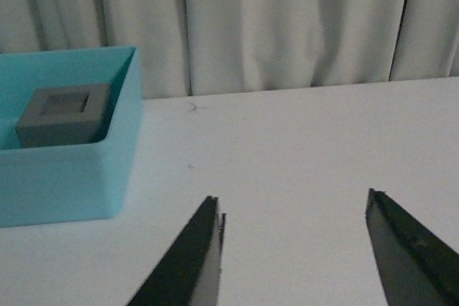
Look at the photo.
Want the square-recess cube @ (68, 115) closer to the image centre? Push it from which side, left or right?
left
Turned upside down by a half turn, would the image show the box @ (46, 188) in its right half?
yes
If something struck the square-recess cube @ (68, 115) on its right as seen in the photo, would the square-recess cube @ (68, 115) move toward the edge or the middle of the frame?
the edge
